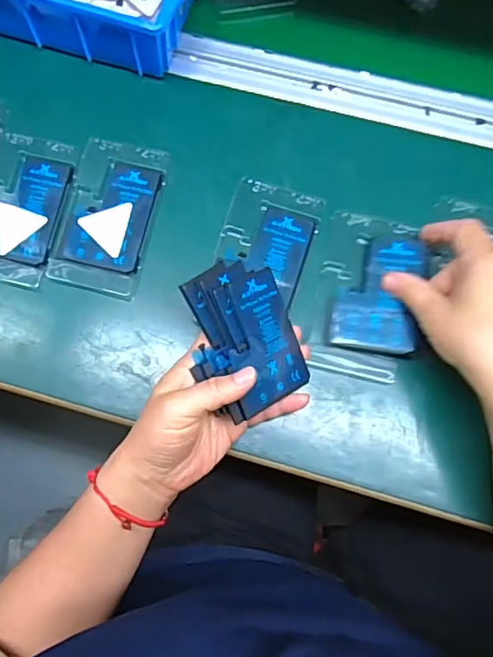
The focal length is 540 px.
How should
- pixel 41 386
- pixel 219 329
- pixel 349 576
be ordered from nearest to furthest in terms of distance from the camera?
pixel 219 329 < pixel 41 386 < pixel 349 576

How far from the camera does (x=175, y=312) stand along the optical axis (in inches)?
16.82

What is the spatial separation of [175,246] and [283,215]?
90 mm

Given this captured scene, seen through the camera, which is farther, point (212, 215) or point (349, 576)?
point (349, 576)

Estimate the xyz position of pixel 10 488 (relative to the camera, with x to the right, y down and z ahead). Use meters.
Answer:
(-0.529, 0.358, 1.141)

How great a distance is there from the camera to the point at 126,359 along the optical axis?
0.422 metres

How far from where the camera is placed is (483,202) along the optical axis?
44.6 cm

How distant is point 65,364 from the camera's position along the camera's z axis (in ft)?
1.373

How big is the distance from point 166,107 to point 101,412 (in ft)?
0.867

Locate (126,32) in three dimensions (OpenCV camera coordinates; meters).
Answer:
(-0.095, -0.230, 0.424)

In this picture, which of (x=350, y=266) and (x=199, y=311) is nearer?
(x=199, y=311)

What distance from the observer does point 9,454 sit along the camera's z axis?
114.3 centimetres

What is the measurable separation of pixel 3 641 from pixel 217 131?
0.423 metres

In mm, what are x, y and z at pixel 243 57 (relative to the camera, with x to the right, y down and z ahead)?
(-5, -237, 485)

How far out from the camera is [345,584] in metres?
0.486

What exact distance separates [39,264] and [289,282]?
0.203 meters

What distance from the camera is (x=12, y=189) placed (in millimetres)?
438

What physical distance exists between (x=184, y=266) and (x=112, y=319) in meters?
0.073

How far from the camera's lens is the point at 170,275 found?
43.2 cm

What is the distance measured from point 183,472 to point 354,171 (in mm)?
279

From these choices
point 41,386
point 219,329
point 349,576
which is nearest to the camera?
point 219,329

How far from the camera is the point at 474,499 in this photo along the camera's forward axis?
1.302 feet

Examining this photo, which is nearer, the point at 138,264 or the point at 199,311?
the point at 199,311
